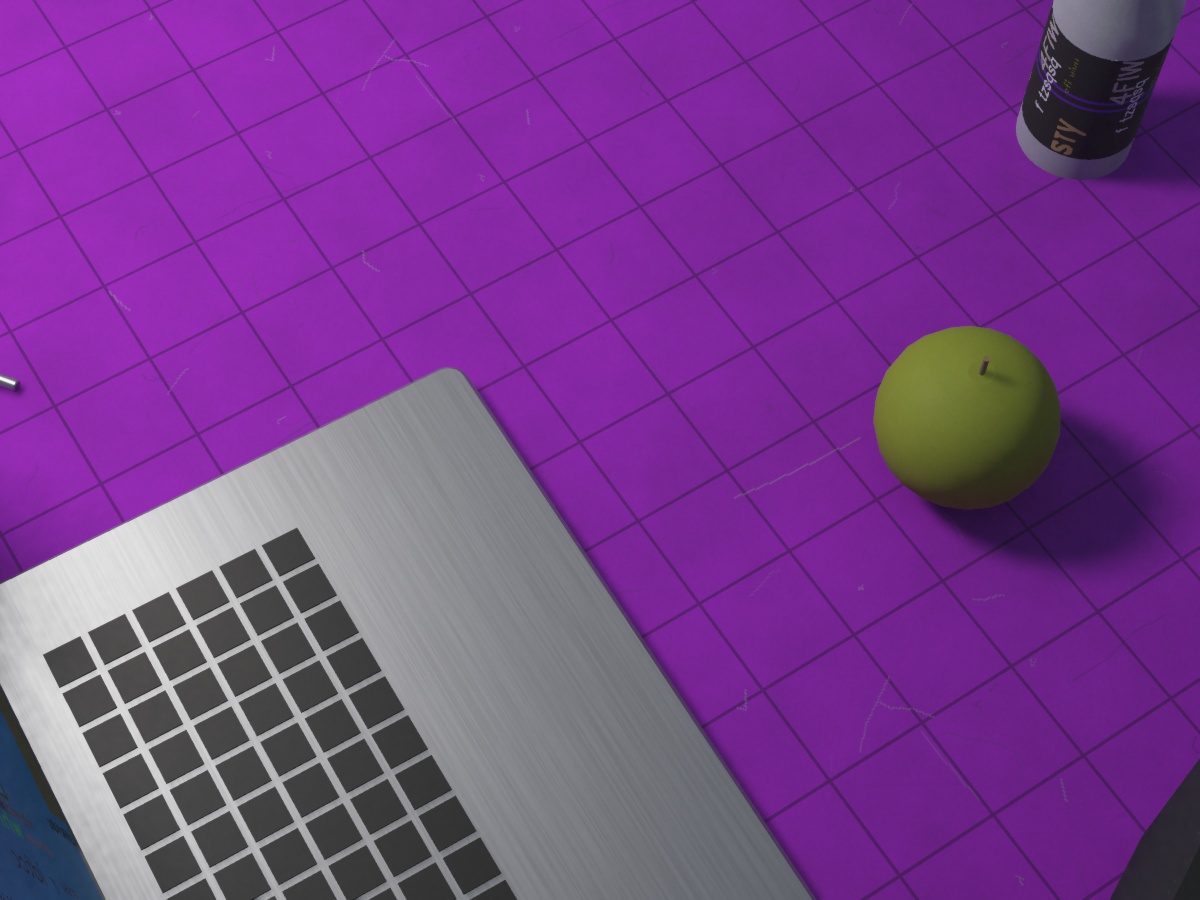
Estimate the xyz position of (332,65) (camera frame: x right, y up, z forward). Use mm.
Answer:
(-127, 183, 957)

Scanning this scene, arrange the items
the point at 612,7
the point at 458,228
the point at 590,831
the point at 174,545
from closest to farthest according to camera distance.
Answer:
the point at 590,831, the point at 174,545, the point at 458,228, the point at 612,7

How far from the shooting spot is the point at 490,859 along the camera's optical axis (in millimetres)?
750

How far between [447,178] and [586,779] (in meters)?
0.303

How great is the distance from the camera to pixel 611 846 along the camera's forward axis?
754 mm

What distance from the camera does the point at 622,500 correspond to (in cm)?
84.2

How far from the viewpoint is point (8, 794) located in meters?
0.681

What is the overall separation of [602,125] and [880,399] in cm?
21.3

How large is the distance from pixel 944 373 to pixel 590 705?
19.1cm

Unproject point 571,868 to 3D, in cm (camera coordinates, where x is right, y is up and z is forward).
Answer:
(-1.1, -15.6, 74.9)

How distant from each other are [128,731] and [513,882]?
0.160 m

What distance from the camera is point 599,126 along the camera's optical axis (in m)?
0.941

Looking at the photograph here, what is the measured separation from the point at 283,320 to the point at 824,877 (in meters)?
0.336

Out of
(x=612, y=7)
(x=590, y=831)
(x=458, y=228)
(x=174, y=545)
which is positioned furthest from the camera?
(x=612, y=7)

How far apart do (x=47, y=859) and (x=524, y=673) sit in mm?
197

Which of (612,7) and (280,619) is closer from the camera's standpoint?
(280,619)

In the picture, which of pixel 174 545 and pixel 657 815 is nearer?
pixel 657 815

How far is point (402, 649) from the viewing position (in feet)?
2.601

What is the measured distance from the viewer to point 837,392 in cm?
87.0

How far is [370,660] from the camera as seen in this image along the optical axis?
0.789 metres

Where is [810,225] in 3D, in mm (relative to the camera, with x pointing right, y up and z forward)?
(96, 102, 914)

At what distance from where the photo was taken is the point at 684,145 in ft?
3.071
